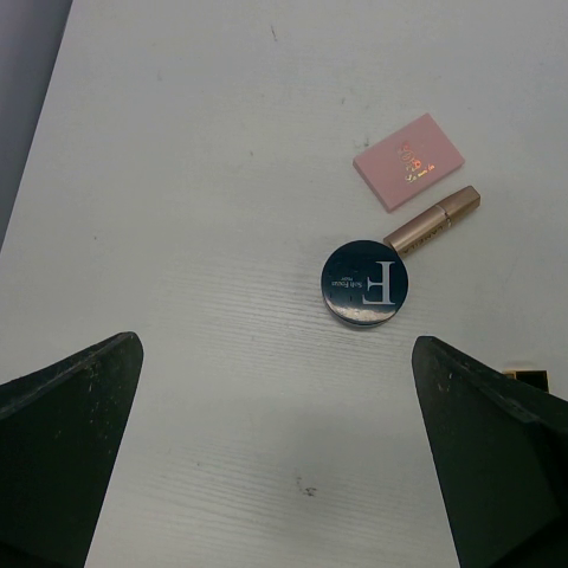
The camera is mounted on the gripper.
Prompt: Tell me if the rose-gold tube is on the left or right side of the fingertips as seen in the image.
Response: right

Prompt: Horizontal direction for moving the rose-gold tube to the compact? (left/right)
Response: left

